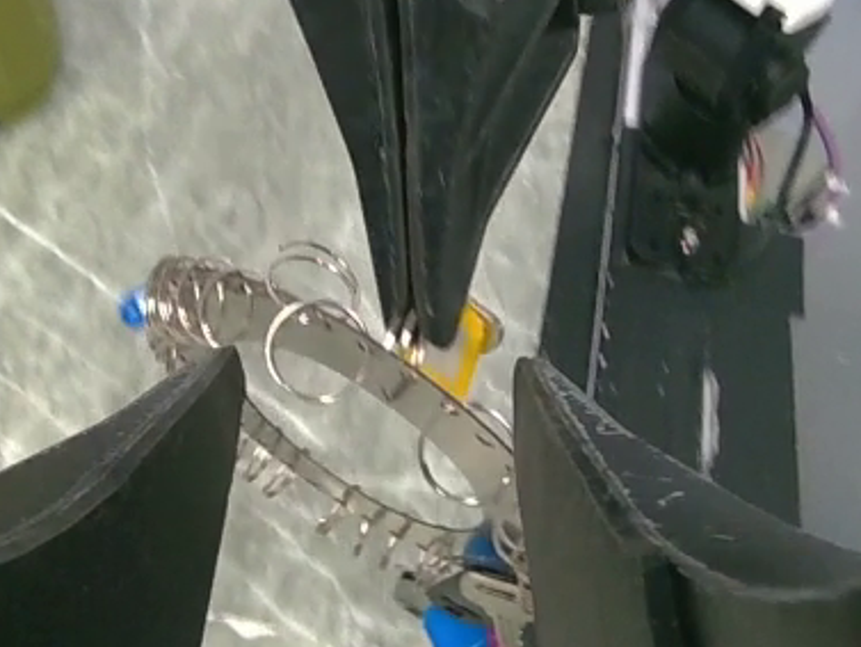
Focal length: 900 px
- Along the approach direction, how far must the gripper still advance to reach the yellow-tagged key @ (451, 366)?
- 1.1 inches
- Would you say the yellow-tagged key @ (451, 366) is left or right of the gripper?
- right
